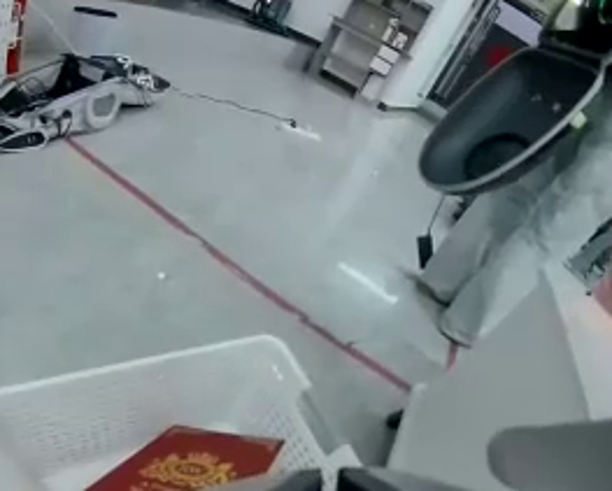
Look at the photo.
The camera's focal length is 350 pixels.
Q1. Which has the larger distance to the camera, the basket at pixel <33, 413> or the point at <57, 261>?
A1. the point at <57, 261>

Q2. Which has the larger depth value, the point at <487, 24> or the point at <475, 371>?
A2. the point at <487, 24>

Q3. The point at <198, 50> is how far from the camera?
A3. 2426 mm

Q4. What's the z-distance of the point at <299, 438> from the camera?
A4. 391 mm

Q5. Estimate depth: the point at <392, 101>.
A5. 4036 mm

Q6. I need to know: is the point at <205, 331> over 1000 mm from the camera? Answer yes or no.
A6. no

